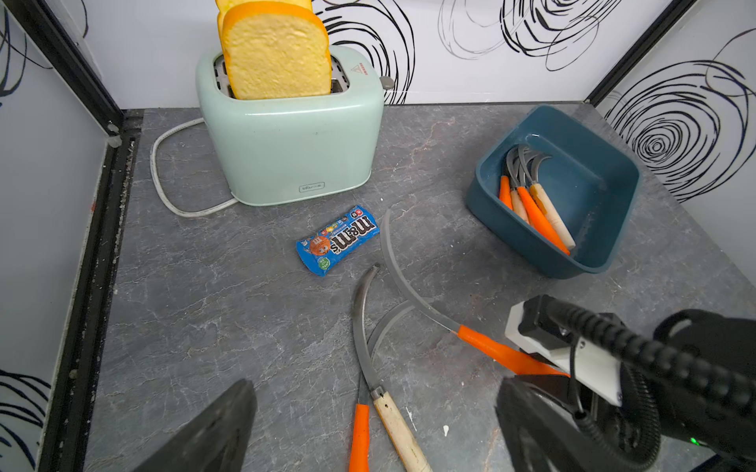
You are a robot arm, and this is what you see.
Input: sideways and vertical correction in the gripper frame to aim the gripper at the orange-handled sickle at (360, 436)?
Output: Shift 1.6 cm left and 22.6 cm down.
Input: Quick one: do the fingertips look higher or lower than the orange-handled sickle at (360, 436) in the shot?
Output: In the shot, the fingertips appear higher than the orange-handled sickle at (360, 436).
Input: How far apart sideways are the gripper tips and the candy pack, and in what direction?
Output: Roughly 4.6 cm left for the candy pack.
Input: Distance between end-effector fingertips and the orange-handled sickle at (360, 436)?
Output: 25.0 cm.
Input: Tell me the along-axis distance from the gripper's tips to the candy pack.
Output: About 29.9 cm.
